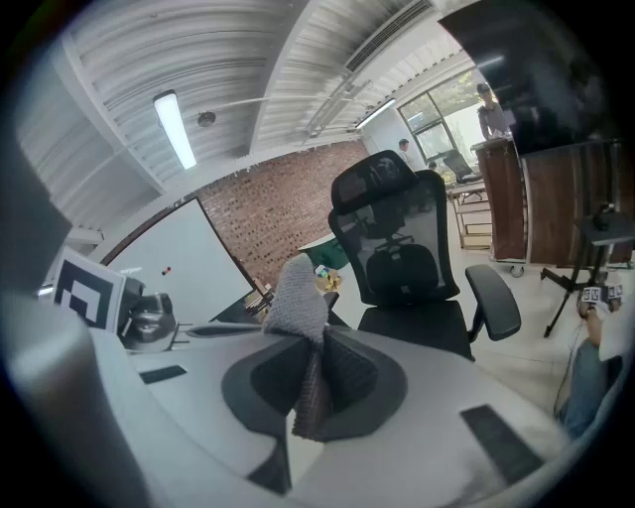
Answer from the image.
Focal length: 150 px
(1) Report the depth value at the spot at pixel 320,196. A rough figure will do.
Solution: 10 feet
(2) Report the depth value at the spot at pixel 358,175. A rough figure will do.
Solution: 2 feet
(3) Report the depth value at the spot at pixel 319,137. A rough figure will do.
Solution: 10 feet
(4) Report the depth value at the spot at pixel 324,191. A rough figure will do.
Solution: 10 feet
(5) Report the depth value at the spot at pixel 223,229. A rough figure will do.
Solution: 7 feet
(6) Report the depth value at the spot at pixel 229,139. A rough figure will do.
Solution: 6 feet
(7) depth of the spot at pixel 368,273
A rough figure will do.
Solution: 2 feet
